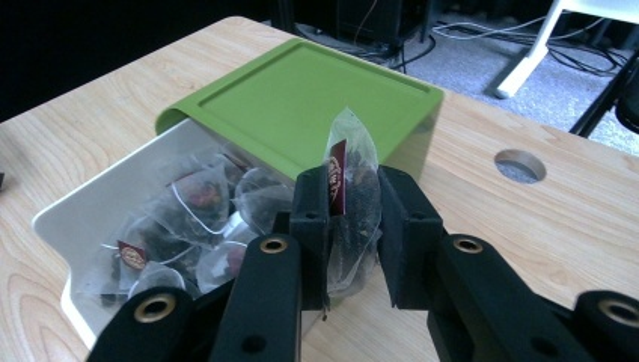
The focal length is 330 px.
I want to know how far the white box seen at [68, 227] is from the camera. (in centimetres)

19.6

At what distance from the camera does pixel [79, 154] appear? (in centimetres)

38.1

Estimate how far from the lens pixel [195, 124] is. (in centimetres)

23.2

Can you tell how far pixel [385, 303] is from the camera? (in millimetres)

254

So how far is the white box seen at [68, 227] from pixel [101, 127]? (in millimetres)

267

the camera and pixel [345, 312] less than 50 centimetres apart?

Yes

